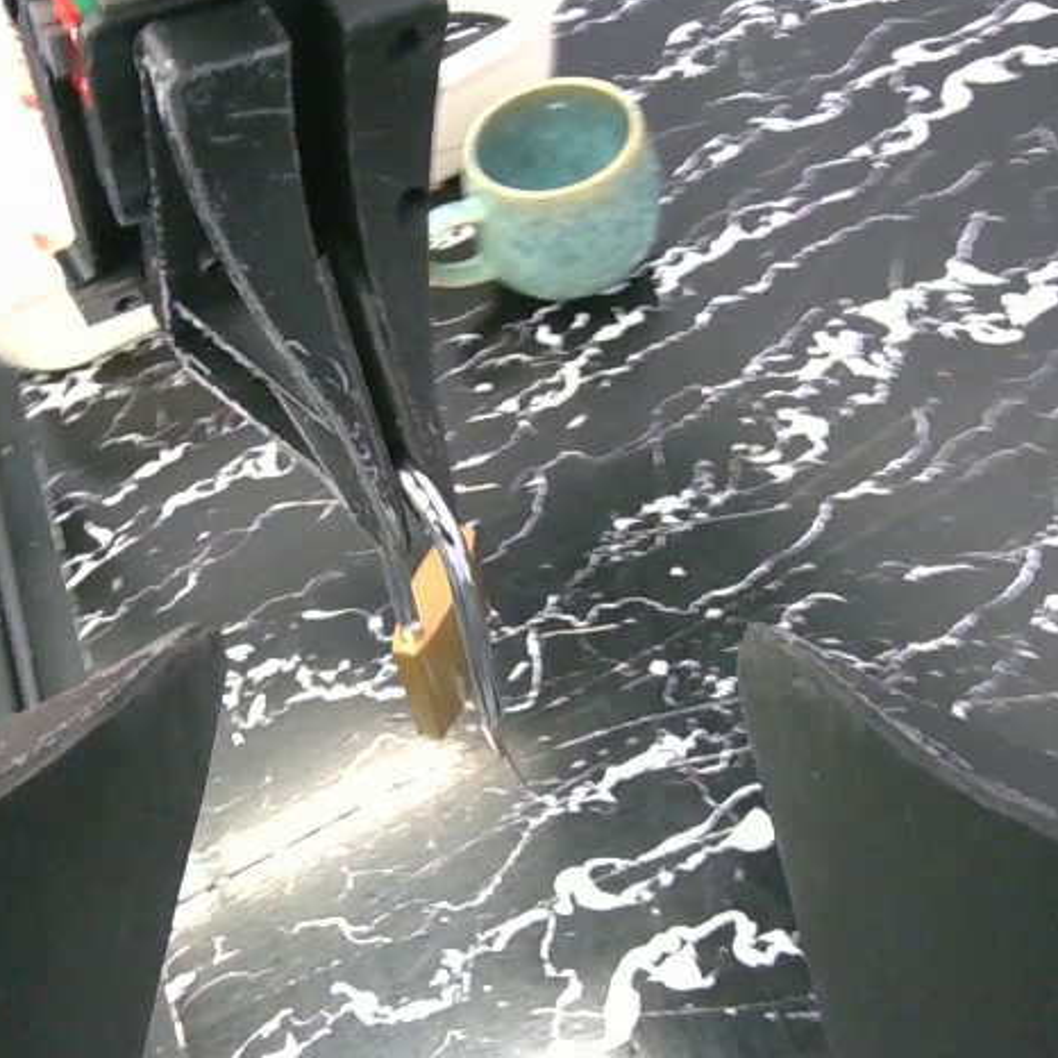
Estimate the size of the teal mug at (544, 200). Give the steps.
Actual span ≈ 11.7 cm
Edges: (544, 82), (544, 298)
Apparent span = 298 − 82 = 216 px
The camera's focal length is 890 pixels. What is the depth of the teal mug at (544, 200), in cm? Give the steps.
Distance = focal length × actual span ÷ apparent span = 890 × 11.7 ÷ 216 = 48.2 cm
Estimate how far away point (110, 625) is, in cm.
47.9
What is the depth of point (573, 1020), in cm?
34.6
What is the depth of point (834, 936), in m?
0.11
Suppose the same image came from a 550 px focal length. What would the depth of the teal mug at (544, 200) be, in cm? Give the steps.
Distance = focal length × actual span ÷ apparent span = 550 × 11.7 ÷ 216 = 29.8 cm
